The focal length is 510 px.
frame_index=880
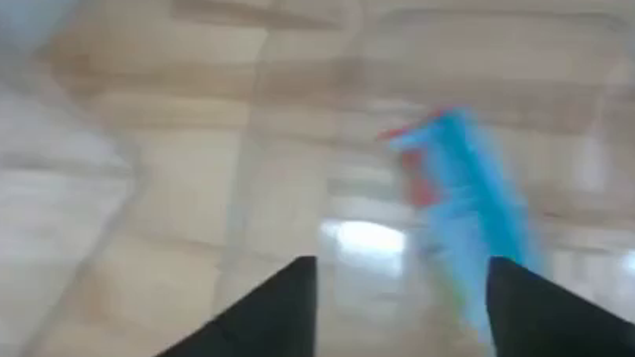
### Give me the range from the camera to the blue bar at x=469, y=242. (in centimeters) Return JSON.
{"estimate_cm": 19.9}

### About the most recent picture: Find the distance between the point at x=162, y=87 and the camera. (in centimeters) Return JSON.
{"estimate_cm": 29.8}

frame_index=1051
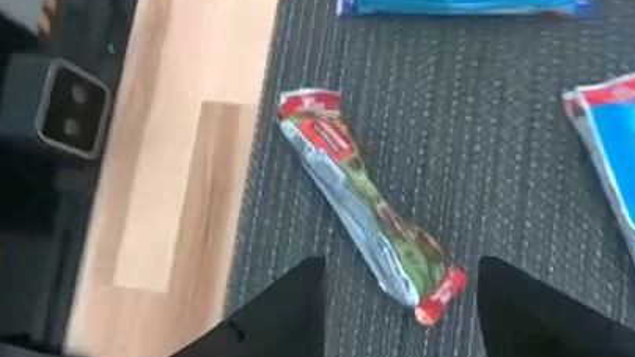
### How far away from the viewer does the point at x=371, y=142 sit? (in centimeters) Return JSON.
{"estimate_cm": 28.1}

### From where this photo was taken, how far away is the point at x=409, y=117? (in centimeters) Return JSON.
{"estimate_cm": 28.0}

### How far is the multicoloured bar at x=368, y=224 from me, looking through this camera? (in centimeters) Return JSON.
{"estimate_cm": 24.8}

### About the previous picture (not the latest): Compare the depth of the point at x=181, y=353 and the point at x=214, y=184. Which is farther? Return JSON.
{"estimate": "point at x=214, y=184"}

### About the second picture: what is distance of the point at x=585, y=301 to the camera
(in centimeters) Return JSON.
{"estimate_cm": 24.4}

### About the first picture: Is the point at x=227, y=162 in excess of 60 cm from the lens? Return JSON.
{"estimate": false}

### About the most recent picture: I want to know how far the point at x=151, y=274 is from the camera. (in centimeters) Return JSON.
{"estimate_cm": 29.1}

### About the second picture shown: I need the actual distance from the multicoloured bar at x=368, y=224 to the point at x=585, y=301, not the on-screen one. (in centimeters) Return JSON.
{"estimate_cm": 11.6}

